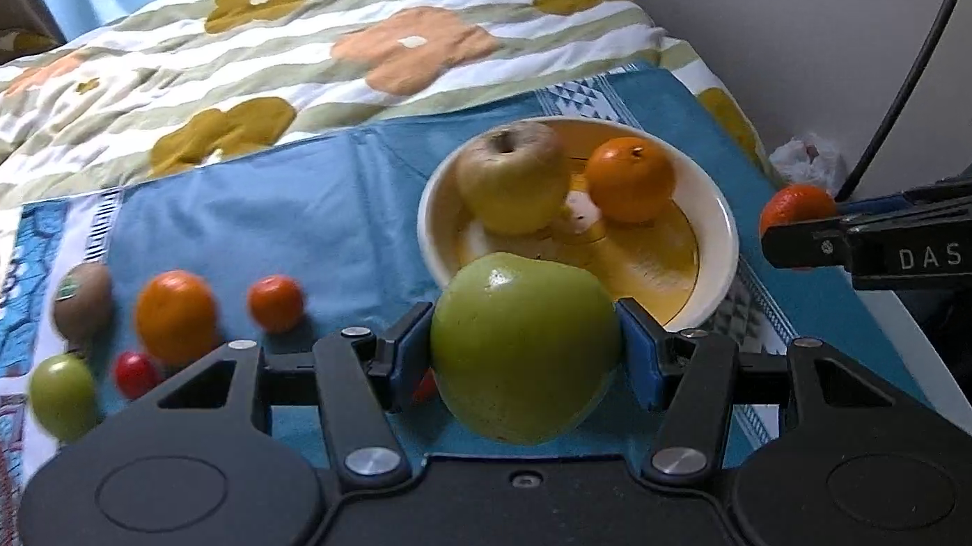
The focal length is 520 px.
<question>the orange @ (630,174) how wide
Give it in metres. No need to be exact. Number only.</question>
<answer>0.06</answer>
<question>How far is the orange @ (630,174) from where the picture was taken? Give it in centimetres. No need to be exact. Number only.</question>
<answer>33</answer>
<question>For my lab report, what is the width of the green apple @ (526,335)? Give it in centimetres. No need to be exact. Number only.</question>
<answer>5</answer>
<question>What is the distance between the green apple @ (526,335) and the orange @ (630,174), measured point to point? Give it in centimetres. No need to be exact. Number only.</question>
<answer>23</answer>
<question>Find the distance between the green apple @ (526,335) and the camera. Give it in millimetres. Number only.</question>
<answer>114</answer>
